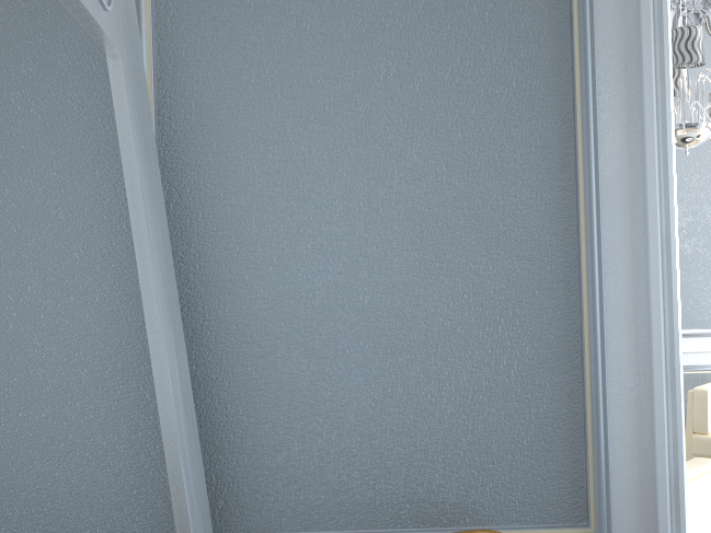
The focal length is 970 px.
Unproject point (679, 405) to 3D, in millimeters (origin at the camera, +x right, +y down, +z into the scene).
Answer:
(573, 246, 1783)

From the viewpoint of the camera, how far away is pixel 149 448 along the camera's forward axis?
1200mm

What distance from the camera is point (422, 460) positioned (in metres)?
1.74

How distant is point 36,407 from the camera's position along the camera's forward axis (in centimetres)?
71

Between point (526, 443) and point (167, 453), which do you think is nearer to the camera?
point (167, 453)

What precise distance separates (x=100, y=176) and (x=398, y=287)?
727 millimetres

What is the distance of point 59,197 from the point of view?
0.89 meters

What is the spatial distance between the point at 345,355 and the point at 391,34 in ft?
1.88

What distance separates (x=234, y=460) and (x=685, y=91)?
279 centimetres

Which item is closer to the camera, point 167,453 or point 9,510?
point 9,510

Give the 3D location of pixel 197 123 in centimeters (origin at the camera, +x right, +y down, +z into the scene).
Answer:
(-28, -25, 169)

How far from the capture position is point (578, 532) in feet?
5.75

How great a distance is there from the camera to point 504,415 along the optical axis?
1746 mm

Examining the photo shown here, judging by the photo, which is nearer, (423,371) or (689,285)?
(423,371)

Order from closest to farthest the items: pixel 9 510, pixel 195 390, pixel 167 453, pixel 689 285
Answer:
pixel 9 510, pixel 167 453, pixel 195 390, pixel 689 285

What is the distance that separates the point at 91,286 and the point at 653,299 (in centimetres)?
111

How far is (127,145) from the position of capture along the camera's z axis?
1.38m

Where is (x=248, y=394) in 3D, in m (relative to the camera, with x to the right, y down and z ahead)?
(-0.19, 0.23, 1.71)

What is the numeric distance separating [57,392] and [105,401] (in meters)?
0.19

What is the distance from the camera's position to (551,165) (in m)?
1.75

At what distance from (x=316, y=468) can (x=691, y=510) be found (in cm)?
177

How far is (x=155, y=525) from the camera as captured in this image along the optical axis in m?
1.16

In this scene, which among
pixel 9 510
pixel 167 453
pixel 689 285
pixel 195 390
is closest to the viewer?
pixel 9 510
